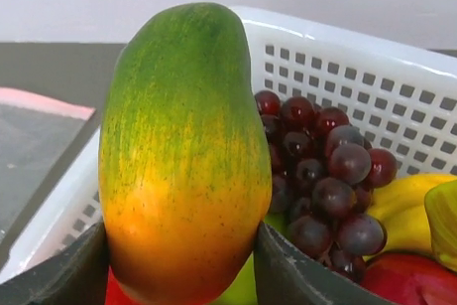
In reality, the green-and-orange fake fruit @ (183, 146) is 57 millimetres wide.
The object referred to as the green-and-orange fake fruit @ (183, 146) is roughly 106 millimetres long.
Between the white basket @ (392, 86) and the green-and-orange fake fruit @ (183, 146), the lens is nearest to the green-and-orange fake fruit.
